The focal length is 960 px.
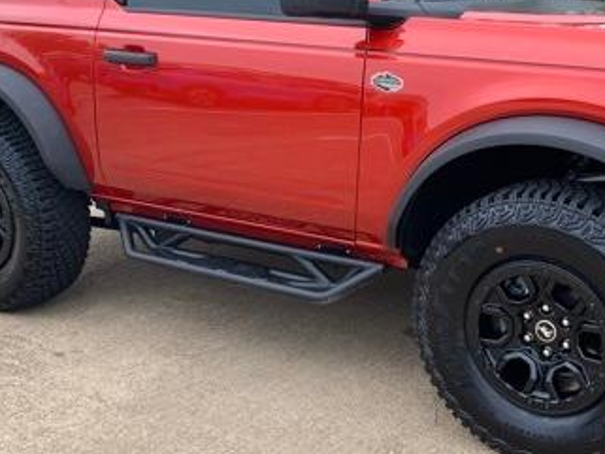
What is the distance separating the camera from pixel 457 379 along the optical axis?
10.3 feet

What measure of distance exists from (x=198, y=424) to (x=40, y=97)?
1.59 meters

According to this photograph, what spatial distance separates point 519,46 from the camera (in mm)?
2921

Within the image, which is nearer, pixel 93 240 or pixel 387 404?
pixel 387 404

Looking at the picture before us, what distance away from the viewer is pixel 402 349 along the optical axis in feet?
13.0

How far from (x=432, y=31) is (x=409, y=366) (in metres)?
1.38

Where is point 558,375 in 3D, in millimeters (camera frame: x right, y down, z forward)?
(806, 469, 3017)

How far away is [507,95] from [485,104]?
3.1 inches

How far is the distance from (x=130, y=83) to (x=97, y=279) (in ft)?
4.49

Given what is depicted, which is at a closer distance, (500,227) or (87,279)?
(500,227)

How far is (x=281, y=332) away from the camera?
13.6 feet

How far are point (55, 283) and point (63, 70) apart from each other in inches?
37.0

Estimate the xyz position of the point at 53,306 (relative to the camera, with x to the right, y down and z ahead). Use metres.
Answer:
(-1.11, 0.35, 4.50)

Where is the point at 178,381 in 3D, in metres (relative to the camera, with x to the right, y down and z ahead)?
(-0.46, 0.57, 3.72)

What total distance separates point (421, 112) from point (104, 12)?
1499mm

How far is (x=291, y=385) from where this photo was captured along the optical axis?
3666mm

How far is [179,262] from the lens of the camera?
381 centimetres

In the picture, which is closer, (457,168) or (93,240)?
(457,168)

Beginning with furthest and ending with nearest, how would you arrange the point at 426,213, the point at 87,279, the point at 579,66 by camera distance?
1. the point at 87,279
2. the point at 426,213
3. the point at 579,66

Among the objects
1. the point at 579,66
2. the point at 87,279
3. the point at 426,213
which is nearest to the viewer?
the point at 579,66

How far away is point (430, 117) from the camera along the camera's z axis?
121 inches

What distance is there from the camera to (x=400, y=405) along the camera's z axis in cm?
349

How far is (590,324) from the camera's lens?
9.47 ft
